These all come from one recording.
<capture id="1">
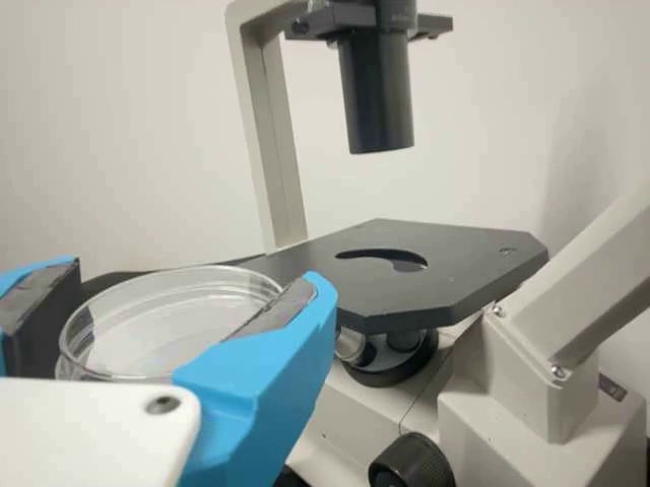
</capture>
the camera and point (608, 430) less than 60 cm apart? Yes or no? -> yes
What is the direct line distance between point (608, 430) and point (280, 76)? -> 36.9 cm
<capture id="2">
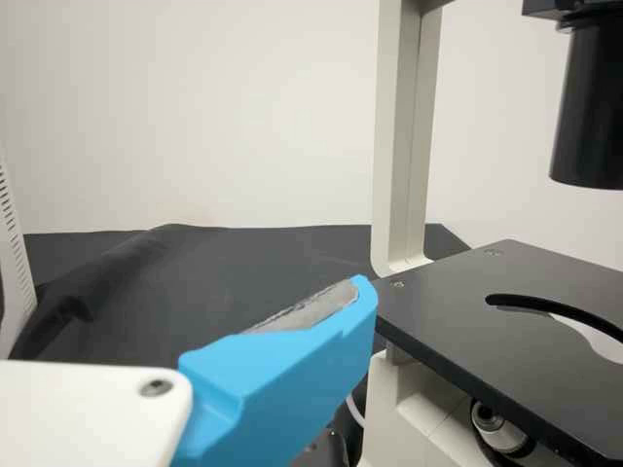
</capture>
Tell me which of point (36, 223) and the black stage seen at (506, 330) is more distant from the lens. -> point (36, 223)
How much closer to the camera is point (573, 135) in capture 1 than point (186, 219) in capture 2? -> 82.0 cm
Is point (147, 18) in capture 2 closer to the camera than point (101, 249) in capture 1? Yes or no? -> yes
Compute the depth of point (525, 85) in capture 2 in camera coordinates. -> 108.2 cm
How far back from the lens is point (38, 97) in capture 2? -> 118.3 cm
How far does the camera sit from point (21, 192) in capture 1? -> 125.0 cm
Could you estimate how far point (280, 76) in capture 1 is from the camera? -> 41.7 cm
